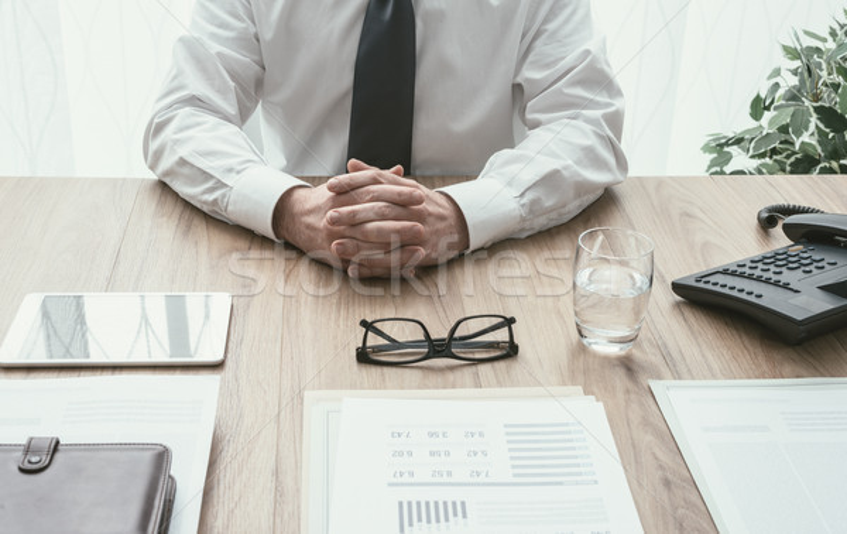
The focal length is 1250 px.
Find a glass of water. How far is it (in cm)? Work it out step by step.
Location: (611, 287)
Edge pixels: (606, 353), (616, 228)
Size in the image = √((616 - 606)² + (353 - 228)²) = 125 px
Actual size ≈ 11.1 cm
Depth = focal length × actual size / size in the image = 1250 × 11.1 / 125 = 111.0 cm
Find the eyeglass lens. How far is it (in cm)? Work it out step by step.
Location: (395, 341)
Edge pixels: (366, 339), (428, 343)
Size in the image = √((428 - 366)² + (343 - 339)²) = 62 px
Actual size ≈ 5.5 cm
Depth = focal length × actual size / size in the image = 1250 × 5.5 / 62 = 110.9 cm
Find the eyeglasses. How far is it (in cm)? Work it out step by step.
Location: (427, 348)
Edge pixels: (356, 349), (513, 338)
Size in the image = √((513 - 356)² + (349 - 338)²) = 157 px
Actual size ≈ 14.0 cm
Depth = focal length × actual size / size in the image = 1250 × 14.0 / 157 = 111.5 cm
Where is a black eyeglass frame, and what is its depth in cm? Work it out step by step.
Location: (435, 342)
Edge pixels: (356, 348), (514, 336)
Size in the image = √((514 - 356)² + (348 - 336)²) = 158 px
Actual size ≈ 13.9 cm
Depth = focal length × actual size / size in the image = 1250 × 13.9 / 158 = 110.0 cm
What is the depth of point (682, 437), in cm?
101.4
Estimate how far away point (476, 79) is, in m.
1.530
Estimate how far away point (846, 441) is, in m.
1.012
